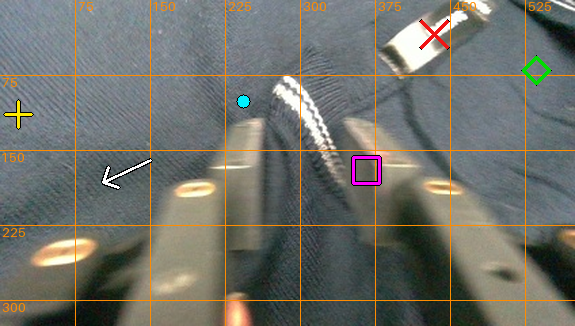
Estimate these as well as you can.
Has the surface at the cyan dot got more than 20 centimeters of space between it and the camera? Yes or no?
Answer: no
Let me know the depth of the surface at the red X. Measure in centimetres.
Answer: 13.7 centimeters
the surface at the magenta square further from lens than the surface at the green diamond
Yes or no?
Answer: no
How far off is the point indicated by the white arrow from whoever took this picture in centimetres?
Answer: 9.3 centimeters
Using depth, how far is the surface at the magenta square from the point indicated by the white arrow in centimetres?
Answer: 8.2 centimeters
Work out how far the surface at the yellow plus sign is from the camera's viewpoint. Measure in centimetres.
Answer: 9.5 centimeters
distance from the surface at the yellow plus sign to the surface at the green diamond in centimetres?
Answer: 21.5 centimeters
